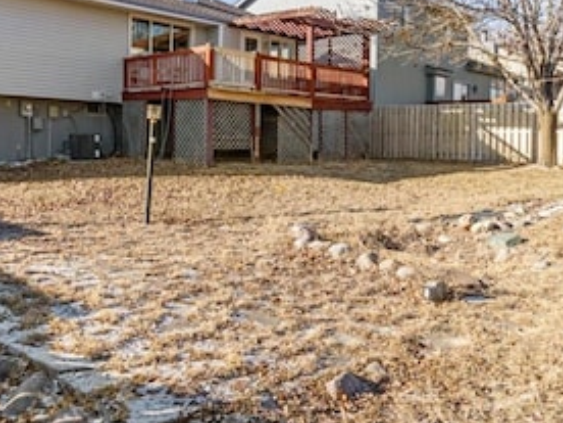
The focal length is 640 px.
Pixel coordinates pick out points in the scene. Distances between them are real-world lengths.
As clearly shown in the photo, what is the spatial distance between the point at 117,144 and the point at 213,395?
1296 cm

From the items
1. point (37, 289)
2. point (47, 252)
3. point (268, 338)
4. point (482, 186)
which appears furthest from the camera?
point (482, 186)

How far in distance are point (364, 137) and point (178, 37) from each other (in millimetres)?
6600

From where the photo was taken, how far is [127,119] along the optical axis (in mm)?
15693

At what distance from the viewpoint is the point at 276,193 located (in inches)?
424

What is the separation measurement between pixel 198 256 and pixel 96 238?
159 centimetres

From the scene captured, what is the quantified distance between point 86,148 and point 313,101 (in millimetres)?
5680

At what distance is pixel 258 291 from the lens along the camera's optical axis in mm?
5510

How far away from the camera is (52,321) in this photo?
4.76m

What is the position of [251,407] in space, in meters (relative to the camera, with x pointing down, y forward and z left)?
(1.06, 3.56, 0.17)

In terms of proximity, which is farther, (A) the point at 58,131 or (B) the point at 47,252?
(A) the point at 58,131

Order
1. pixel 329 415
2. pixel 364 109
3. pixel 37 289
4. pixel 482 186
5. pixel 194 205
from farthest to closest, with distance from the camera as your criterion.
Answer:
pixel 364 109
pixel 482 186
pixel 194 205
pixel 37 289
pixel 329 415

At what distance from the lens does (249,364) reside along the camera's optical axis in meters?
4.07

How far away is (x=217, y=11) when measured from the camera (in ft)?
63.2

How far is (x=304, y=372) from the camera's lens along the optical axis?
3.98 m

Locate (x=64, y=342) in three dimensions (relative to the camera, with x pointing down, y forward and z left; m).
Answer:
(0.89, 4.39, 1.49)

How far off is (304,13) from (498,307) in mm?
11834

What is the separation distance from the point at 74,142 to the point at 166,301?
10.7 meters

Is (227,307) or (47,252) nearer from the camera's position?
(227,307)

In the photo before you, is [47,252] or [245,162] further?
[245,162]

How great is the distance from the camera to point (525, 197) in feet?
33.4

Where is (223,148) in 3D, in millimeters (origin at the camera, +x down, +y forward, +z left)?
(-1591, 15904, 1473)

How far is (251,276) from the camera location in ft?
19.4
